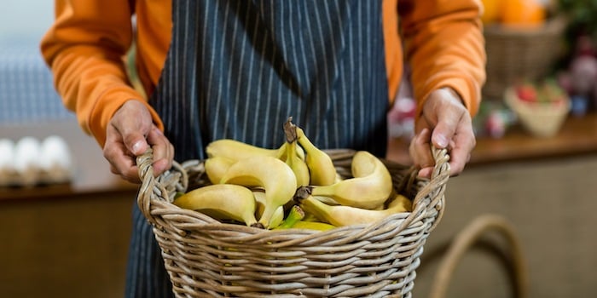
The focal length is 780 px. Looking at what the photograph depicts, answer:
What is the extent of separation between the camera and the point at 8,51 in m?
3.28

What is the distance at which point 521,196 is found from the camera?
2.15m

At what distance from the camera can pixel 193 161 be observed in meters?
0.99

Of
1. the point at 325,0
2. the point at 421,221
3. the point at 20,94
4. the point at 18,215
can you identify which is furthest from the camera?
the point at 20,94

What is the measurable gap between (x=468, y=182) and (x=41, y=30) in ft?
7.38

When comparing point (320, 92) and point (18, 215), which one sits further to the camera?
point (18, 215)

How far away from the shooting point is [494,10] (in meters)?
2.29

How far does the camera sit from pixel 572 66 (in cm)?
241

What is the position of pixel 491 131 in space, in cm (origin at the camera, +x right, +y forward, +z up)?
(55, 222, 5)

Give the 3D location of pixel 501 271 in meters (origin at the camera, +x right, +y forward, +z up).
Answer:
(0.58, 2.25, -0.35)

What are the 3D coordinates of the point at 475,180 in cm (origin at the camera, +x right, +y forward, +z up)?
(48, 210, -9)

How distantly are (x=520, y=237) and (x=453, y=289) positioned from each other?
0.79ft

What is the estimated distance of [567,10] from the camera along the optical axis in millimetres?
2447

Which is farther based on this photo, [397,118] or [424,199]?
[397,118]

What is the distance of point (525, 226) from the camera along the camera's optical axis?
2191 millimetres

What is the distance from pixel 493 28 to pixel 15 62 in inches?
73.9

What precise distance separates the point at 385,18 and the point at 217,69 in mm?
248

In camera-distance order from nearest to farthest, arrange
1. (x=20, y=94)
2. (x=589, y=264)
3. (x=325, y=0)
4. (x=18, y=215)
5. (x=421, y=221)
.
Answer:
1. (x=421, y=221)
2. (x=325, y=0)
3. (x=18, y=215)
4. (x=589, y=264)
5. (x=20, y=94)

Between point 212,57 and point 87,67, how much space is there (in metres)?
0.18

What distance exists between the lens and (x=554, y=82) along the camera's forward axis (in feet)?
7.73

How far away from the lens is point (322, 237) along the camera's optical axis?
2.38ft

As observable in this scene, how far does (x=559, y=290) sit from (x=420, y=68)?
1396 mm

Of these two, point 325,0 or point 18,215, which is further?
point 18,215
